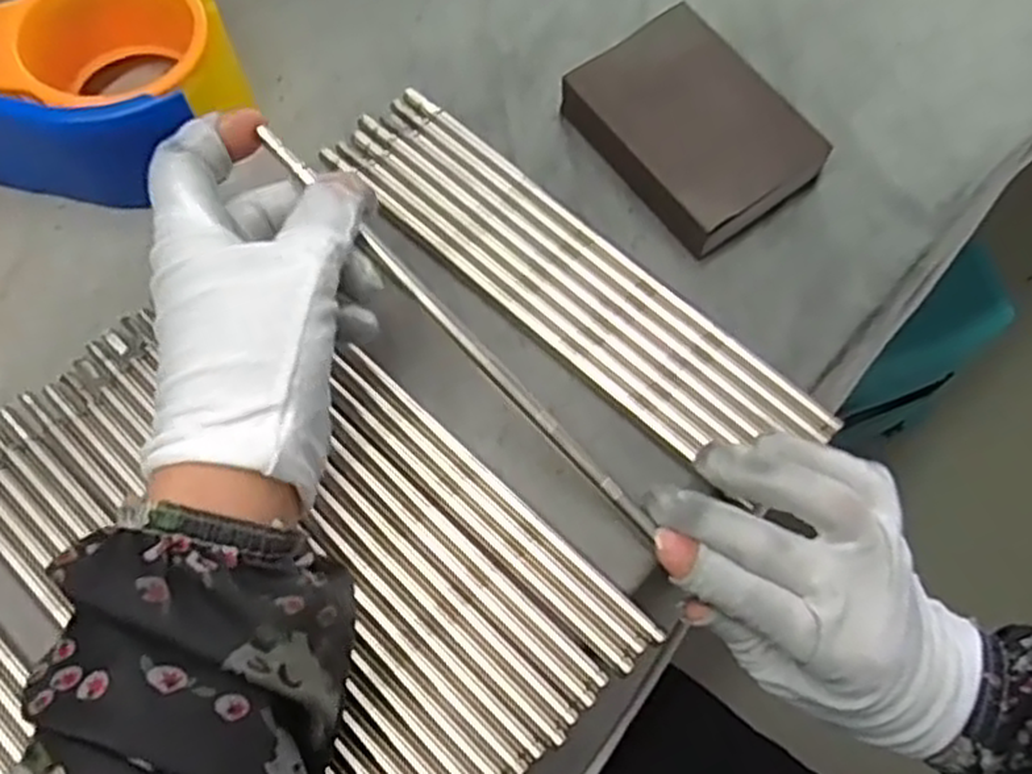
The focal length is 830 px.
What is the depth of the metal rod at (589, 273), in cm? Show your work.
Opposite edges: (393, 100), (827, 441)
True size ≈ 23.5 cm
Apparent size = √((827 − 393)² + (441 − 100)²) = 552 px
Distance from the camera = focal length × true size ÷ apparent size = 830 × 23.5 ÷ 552 = 35.3 cm
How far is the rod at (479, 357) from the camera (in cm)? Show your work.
Opposite edges: (259, 126), (653, 535)
True size ≈ 20.8 cm
Apparent size = √((653 − 259)² + (535 − 126)²) = 568 px
Distance from the camera = focal length × true size ÷ apparent size = 830 × 20.8 ÷ 568 = 30.4 cm
